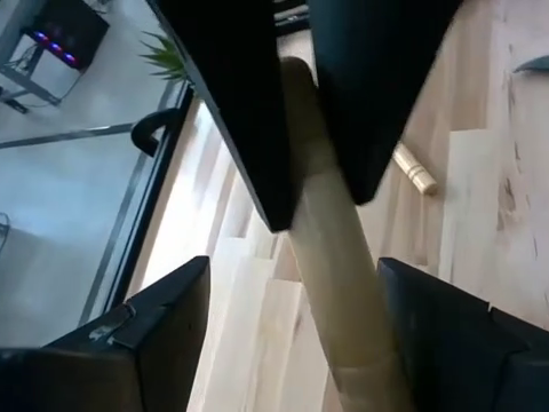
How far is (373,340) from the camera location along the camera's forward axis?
0.070 metres

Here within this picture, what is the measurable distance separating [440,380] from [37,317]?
2.452 m

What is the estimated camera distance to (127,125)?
93.15 inches

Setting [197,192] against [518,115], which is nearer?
[518,115]

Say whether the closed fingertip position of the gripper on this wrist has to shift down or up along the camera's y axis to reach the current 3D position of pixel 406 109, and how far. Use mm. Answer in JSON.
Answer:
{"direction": "up", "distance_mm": 37}

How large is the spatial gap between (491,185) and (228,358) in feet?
1.045

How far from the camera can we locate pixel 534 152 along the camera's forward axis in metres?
0.336

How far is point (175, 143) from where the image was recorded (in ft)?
1.980

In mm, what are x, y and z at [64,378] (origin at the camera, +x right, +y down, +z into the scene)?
(-23, 19, 39)

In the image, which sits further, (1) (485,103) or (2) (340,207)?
(1) (485,103)

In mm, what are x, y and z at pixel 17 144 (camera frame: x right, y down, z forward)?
(-2248, -536, 3145)

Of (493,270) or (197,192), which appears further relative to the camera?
(197,192)

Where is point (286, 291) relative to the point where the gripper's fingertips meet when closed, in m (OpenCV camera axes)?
(0.006, 0.073, 0.294)

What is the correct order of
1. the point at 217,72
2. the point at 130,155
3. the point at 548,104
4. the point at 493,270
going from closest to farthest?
the point at 217,72, the point at 493,270, the point at 548,104, the point at 130,155

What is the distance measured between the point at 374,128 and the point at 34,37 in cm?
348.4

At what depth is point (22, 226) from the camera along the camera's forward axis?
8.235 ft

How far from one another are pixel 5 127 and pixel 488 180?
417.5 cm

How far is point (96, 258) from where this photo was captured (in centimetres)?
197.7

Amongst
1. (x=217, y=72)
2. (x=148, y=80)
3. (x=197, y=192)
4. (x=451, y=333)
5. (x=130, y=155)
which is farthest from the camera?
(x=148, y=80)

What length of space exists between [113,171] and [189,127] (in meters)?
1.828

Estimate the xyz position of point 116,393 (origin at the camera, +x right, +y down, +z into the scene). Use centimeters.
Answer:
(-2.2, 2.6, 5.0)

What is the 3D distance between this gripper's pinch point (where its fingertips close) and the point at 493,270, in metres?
0.275

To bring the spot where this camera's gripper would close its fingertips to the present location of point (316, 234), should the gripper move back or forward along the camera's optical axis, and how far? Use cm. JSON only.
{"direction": "back", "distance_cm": 3.7}

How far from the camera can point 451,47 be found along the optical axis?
1.385 feet

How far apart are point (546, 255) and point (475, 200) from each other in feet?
0.232

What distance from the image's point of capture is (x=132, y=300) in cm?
7.2

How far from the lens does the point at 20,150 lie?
119.20 inches
